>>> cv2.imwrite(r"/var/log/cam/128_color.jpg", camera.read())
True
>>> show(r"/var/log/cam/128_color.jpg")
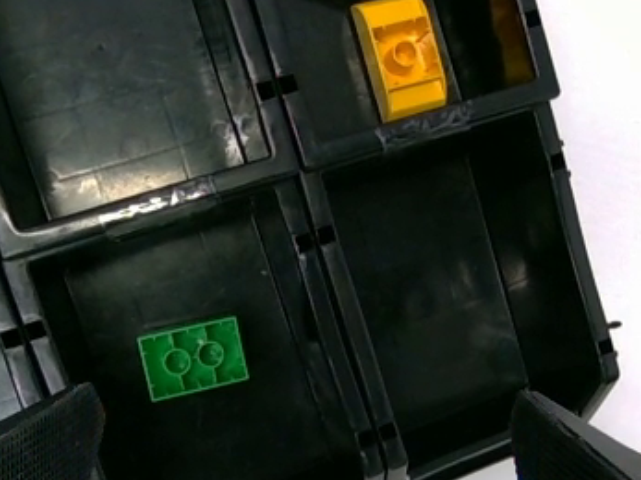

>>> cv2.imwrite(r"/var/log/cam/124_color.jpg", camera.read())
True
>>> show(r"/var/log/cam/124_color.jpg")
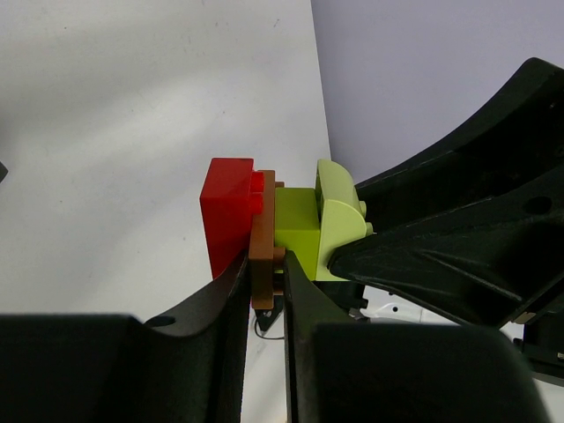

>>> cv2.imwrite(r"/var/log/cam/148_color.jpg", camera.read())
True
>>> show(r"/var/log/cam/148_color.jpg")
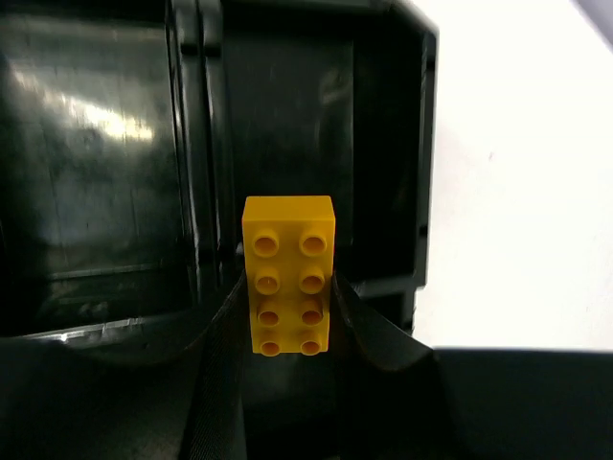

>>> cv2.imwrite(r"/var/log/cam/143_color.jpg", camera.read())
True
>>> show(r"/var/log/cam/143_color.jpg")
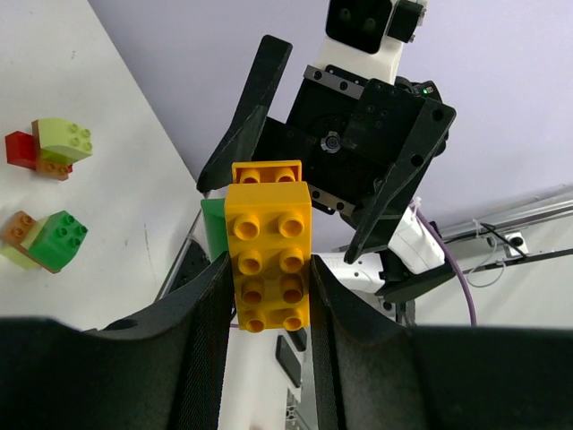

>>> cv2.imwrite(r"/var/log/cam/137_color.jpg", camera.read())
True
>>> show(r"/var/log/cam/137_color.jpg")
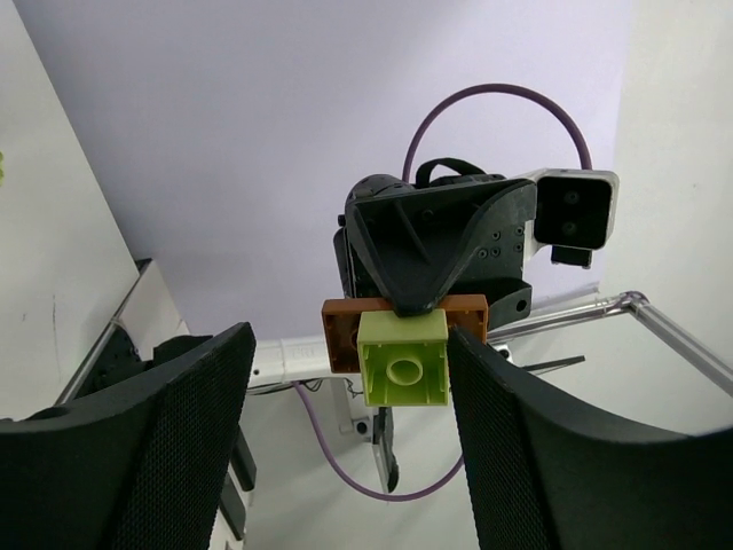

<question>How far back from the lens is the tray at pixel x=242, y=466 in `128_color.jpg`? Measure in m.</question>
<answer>0.368 m</answer>
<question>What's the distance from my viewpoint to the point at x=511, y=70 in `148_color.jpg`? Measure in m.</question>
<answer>0.308 m</answer>
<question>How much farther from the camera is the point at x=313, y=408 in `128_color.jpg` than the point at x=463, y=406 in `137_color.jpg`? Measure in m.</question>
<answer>0.258 m</answer>
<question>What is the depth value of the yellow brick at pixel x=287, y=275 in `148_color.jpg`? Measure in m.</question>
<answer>0.134 m</answer>
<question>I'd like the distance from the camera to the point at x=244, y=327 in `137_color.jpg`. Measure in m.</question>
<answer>0.142 m</answer>
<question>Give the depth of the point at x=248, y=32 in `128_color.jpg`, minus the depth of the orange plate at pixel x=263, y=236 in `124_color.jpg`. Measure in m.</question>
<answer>0.158 m</answer>
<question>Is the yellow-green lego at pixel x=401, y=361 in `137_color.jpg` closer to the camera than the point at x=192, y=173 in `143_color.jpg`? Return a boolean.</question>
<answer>true</answer>
